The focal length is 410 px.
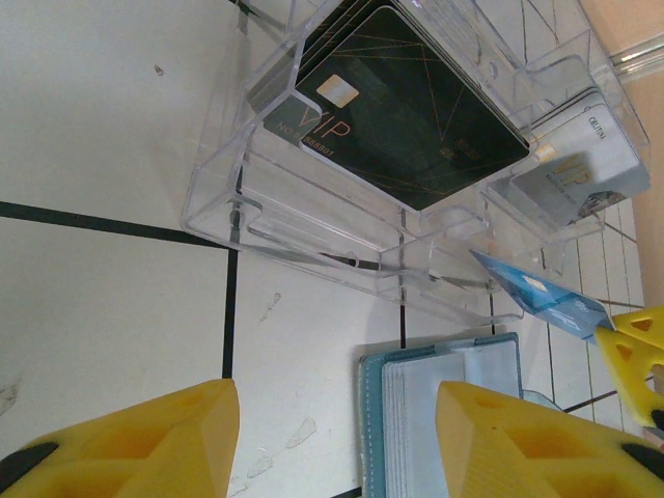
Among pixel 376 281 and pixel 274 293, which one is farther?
pixel 376 281

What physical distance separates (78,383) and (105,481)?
0.210 feet

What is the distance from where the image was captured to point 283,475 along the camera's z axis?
0.153 meters

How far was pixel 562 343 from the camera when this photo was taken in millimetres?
361

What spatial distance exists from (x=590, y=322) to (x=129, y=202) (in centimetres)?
17.8

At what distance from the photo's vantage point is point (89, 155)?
0.397ft

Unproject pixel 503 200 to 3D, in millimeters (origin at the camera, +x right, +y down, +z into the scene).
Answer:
(86, -25, 204)

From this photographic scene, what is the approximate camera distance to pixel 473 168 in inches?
6.41

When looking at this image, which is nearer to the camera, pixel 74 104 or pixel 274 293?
pixel 74 104

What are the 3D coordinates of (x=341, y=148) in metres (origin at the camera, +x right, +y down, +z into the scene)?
(0.004, -0.037, 0.150)

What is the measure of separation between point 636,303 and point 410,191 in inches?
22.54

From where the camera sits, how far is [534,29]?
415 millimetres

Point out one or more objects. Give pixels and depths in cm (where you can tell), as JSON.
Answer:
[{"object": "clear plastic tray", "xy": [311, 223]}, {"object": "black card", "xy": [410, 99], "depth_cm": 13.2}, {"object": "bright blue credit card", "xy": [540, 297], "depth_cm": 17.9}]

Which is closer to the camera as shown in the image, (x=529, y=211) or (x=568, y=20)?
(x=529, y=211)

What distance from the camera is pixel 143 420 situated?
0.236ft

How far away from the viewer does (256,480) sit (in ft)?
0.475

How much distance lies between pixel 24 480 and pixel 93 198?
8.5 cm

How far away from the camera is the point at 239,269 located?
15.1 centimetres
